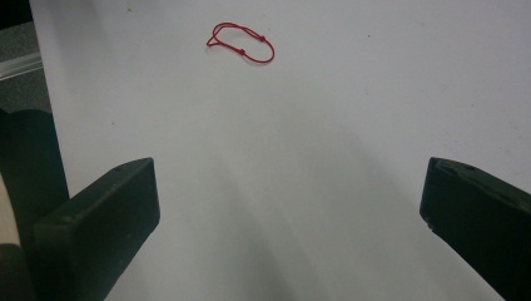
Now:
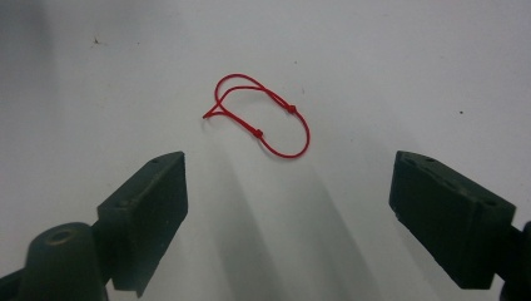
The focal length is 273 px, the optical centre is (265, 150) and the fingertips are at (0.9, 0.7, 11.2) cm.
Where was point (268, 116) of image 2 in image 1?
[248, 43]
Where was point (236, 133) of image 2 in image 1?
[227, 54]
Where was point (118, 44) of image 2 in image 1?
[144, 10]
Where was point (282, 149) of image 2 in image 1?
[257, 57]
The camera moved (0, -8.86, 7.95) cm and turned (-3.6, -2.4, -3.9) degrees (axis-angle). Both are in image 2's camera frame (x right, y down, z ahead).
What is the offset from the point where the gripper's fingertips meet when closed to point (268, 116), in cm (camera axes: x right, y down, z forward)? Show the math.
Match in image 1: (248, 43)
Lens distortion: small
Without the rotation = (248, 43) rotated by (3.6, 2.4, 3.9) degrees = (267, 22)
Disparity in y = 22 − 116 = -94 px
Pixels from centre = 22 − 150 = -128 px
Depth = (focal length × move down − pixels from centre × move ahead) / disparity = (273 × (-8.86) − (-128) × 7.95) / (-94) = (-2418.78 − (-1017.6)) / (-94) = -1401.18 / (-94) = 14.9 cm
Right of the camera = (x − centre x) × depth / focal length = (268 − 265) × 14.9 / 273 = 0.2 cm
Down from the camera = (y − centre y) × depth / focal length = (116 − 150) × 14.9 / 273 = -1.9 cm
Offset = (right, down, depth) − fingertips = (0.2, -1.9, 14.9) − (0.9, 0.7, 11.2) = (-0.7, -2.6, 3.7) cm
Between the fingers? no
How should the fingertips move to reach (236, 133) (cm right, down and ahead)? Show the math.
Match in image 1: (227, 54)
Lens distortion: small
Without the rotation = (227, 54) rotated by (3.6, 2.4, 3.9) degrees = (245, 33)
Disparity in y = 33 − 133 = -100 px
Pixels from centre = 33 − 150 = -117 px
Depth = (focal length × move down − pixels from centre × move ahead) / disparity = (273 × (-8.86) − (-117) × 7.95) / (-100) = (-2418.78 − (-930.15)) / (-100) = -1488.63 / (-100) = 14.9 cm
Right of the camera = (x − centre x) × depth / focal length = (236 − 265) × 14.9 / 273 = -1.6 cm
Down from the camera = (y − centre y) × depth / focal length = (133 − 150) × 14.9 / 273 = -0.9 cm
Offset = (right, down, depth) − fingertips = (-1.6, -0.9, 14.9) − (0.9, 0.7, 11.2) = (-2.5, -1.6, 3.7) cm
Between the fingers? no
